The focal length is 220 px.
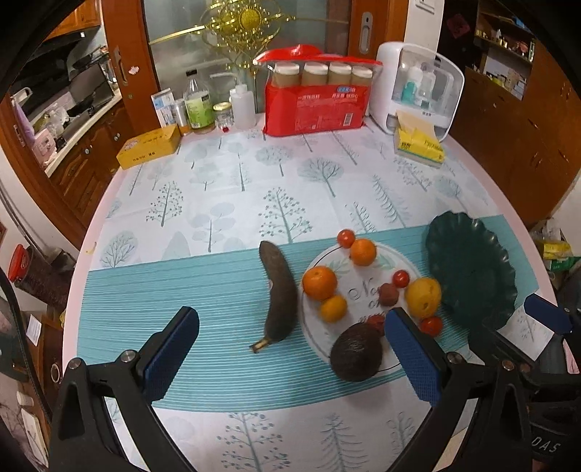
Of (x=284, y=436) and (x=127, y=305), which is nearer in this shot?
(x=284, y=436)

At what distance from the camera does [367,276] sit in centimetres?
31.1

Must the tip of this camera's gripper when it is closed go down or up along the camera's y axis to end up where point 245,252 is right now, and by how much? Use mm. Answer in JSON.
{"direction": "up", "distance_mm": 25}

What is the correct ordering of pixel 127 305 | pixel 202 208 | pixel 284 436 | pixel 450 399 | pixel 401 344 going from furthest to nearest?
pixel 202 208, pixel 127 305, pixel 284 436, pixel 401 344, pixel 450 399

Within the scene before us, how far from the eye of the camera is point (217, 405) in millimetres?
212

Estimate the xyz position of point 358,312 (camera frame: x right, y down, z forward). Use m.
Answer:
(0.093, 0.089, 0.282)

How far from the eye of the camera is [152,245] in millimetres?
339

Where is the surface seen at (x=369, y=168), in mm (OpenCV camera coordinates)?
(178, -173, 452)

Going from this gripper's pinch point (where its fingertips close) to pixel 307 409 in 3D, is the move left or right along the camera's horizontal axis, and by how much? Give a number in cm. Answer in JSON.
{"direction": "right", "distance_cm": 2.1}

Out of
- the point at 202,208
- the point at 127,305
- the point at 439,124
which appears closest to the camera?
the point at 127,305

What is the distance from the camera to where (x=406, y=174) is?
1.472 ft

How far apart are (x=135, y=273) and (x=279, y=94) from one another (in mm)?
453

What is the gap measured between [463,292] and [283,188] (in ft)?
1.225

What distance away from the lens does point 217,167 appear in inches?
17.80

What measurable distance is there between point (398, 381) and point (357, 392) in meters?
0.058

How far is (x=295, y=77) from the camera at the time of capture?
0.381m

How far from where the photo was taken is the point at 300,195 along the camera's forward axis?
40.1cm

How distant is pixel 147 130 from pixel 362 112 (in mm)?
681

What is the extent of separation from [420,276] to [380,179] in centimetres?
22.6

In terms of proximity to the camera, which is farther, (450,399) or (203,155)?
(203,155)

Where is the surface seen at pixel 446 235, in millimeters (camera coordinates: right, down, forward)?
(288, -20, 337)

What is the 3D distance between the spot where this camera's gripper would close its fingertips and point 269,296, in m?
0.171

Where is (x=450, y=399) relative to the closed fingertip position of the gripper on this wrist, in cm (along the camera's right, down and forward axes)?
(5.1, 1.3, -8.7)

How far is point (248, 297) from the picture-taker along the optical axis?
0.965ft

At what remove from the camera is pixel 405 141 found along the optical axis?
0.456 metres

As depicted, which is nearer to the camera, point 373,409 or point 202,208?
point 373,409

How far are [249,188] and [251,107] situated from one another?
28.2cm
